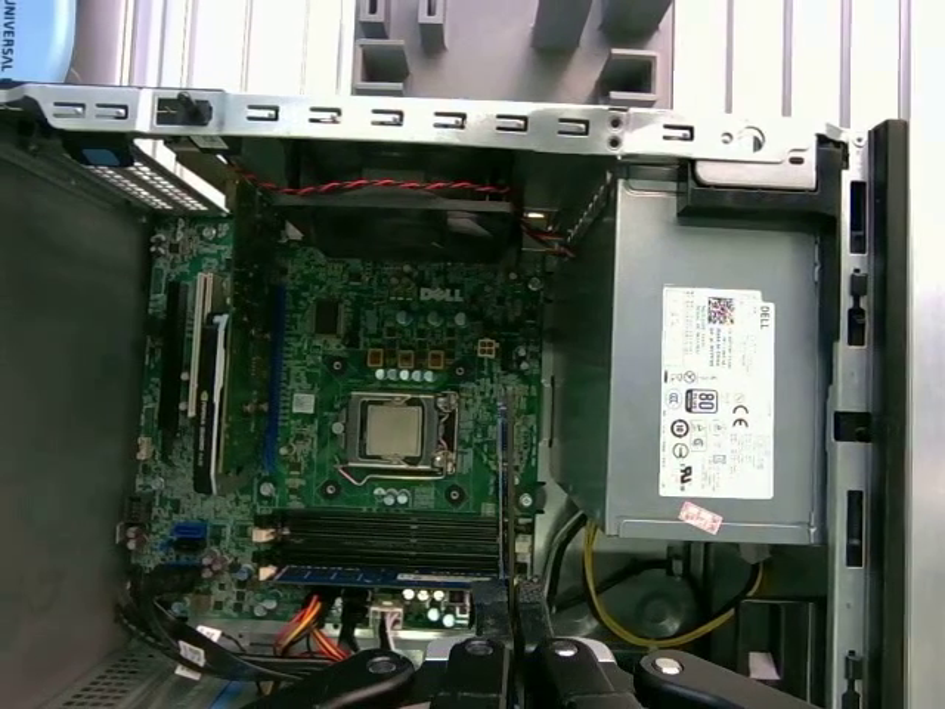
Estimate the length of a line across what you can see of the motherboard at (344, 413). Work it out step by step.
Real span ≈ 24.3 cm
Endpoints: (143, 393), (540, 434)
Span in the image = √((540 - 143)² + (434 - 393)²) = 399 px
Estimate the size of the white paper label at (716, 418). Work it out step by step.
Real span ≈ 7.7 cm
Endpoints: (716, 496), (718, 290)
Span in the image = √((718 - 716)² + (496 - 290)²) = 206 px
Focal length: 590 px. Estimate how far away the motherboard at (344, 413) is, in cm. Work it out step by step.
Depth = focal length · real span / span in the image = 590 · 24.3 / 399 = 35.9 cm
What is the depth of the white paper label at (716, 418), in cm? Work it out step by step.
Depth = focal length · real span / span in the image = 590 · 7.7 / 206 = 22.1 cm
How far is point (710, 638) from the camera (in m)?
0.344
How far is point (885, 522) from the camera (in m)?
0.201
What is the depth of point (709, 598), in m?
0.352
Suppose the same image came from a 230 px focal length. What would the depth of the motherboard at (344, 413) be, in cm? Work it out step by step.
Depth = focal length · real span / span in the image = 230 · 24.3 / 399 = 14.0 cm
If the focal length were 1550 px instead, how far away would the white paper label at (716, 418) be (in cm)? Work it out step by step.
Depth = focal length · real span / span in the image = 1550 · 7.7 / 206 = 57.9 cm
